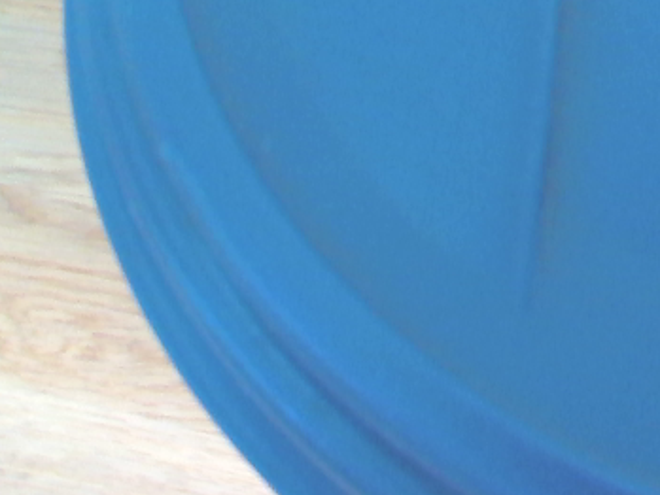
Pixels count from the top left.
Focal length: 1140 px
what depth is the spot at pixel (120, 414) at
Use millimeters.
Depth: 314 millimeters.

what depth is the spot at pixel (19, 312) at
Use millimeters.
Depth: 325 millimeters.

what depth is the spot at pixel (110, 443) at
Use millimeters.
Depth: 311 millimeters.

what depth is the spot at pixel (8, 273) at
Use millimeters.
Depth: 329 millimeters.

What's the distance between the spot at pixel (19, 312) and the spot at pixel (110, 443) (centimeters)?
~4.6 centimeters

